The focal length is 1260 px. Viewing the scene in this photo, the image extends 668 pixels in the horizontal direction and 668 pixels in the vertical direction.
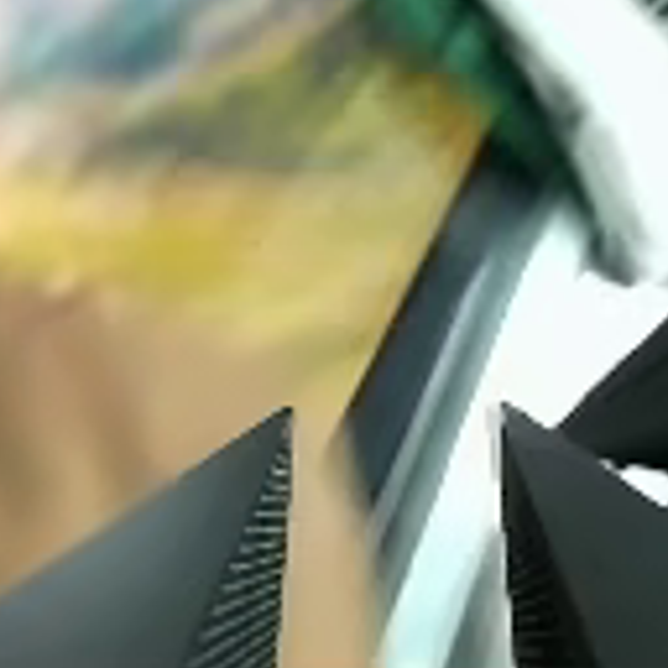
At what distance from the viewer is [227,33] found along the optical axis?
0.730m

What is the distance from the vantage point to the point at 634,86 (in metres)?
0.885

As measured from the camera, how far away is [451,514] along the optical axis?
694mm

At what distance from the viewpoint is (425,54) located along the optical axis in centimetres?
85.0

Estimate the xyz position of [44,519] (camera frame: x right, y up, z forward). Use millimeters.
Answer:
(-118, -75, 522)

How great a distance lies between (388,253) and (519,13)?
0.202 m

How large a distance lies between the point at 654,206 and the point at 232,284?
387 mm

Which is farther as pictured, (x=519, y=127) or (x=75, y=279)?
(x=519, y=127)

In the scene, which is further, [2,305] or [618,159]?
[618,159]

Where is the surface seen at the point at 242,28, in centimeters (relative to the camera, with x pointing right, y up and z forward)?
(-5.5, 18.2, 74.1)

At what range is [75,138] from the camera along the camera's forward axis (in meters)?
0.620

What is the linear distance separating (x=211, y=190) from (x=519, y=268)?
0.840 ft

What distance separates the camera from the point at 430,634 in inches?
25.62

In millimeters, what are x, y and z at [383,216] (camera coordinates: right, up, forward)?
(30, 72, 761)

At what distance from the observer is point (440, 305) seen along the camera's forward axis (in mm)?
768

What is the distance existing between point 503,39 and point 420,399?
10.96 inches

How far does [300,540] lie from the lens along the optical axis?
2.032ft

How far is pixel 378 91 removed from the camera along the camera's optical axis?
806 millimetres

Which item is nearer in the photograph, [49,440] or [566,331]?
[49,440]

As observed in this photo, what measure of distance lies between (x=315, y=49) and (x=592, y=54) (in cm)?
20.8

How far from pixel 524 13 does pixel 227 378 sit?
36.0cm
